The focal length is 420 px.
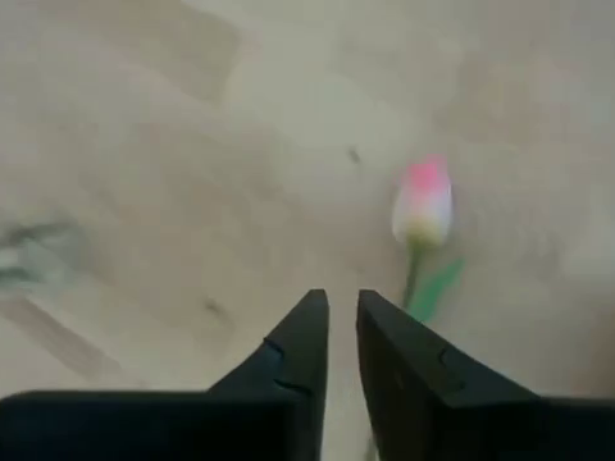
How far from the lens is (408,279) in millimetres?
236

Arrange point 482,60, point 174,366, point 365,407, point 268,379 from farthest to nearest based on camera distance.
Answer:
point 174,366 > point 365,407 > point 482,60 > point 268,379

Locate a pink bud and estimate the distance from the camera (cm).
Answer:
(423, 202), 22.9 cm

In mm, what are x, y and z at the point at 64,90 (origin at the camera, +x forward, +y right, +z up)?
(279, -166, 96)

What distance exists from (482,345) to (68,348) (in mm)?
279

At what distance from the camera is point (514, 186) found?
0.721ft

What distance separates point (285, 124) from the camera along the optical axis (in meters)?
0.246

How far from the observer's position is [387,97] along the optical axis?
0.232 m

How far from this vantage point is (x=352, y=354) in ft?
0.807

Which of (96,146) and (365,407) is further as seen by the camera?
(96,146)

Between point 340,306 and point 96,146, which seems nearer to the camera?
point 340,306

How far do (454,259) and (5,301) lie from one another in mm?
319

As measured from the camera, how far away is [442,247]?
230mm

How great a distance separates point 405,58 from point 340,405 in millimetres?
206

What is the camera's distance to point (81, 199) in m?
0.282

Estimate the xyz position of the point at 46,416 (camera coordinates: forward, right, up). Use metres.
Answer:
(0.033, -0.022, -0.015)

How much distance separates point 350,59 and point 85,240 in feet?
0.697

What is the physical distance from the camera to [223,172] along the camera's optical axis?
0.257 m
